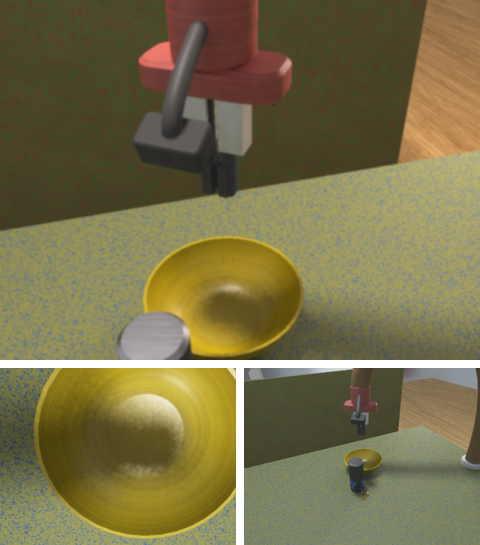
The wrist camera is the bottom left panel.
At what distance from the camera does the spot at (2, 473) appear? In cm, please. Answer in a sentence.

From where the picture was taken, the spot at (2, 473) is about 28.4 centimetres away.

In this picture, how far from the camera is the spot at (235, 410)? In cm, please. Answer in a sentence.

Measured from the camera, the spot at (235, 410) is 20.6 centimetres away.

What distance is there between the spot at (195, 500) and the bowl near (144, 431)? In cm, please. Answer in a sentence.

Measured point to point, the spot at (195, 500) and the bowl near (144, 431) are 7.7 centimetres apart.

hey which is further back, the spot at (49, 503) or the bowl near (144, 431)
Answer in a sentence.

Of the pair the spot at (49, 503) and the bowl near (144, 431), the one farther out is the spot at (49, 503).

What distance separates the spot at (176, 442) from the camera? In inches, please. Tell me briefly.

The depth of the spot at (176, 442) is 9.9 inches.

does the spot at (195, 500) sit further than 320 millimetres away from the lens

no

